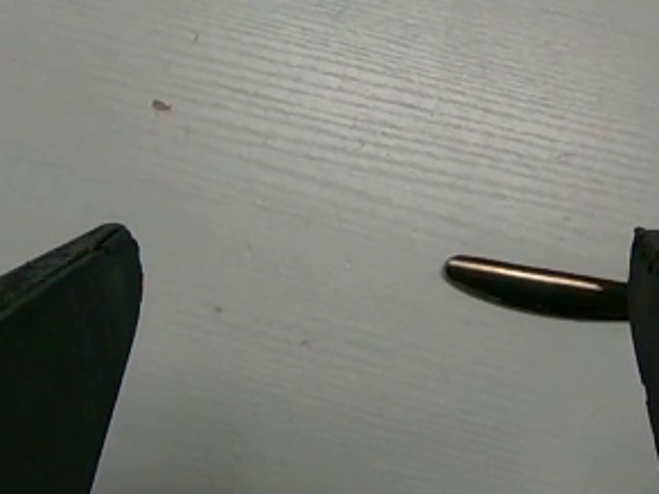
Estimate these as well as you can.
How far does pixel 278,411 lie from the point of view of this shot? No need to be exact.
34 cm
How far is pixel 418,492 from me, looking through this camera? No need to be exact.
34 cm
What is the depth value of pixel 213,217? No need to be exact.
34 cm
Depth of pixel 323,55 from the viewer? No need to be exact.
34 cm
How far into the scene is pixel 222,287, counting from the camera? No need to be exact.
34 cm
What is the depth value of pixel 244,235? No need to be exact.
34 cm
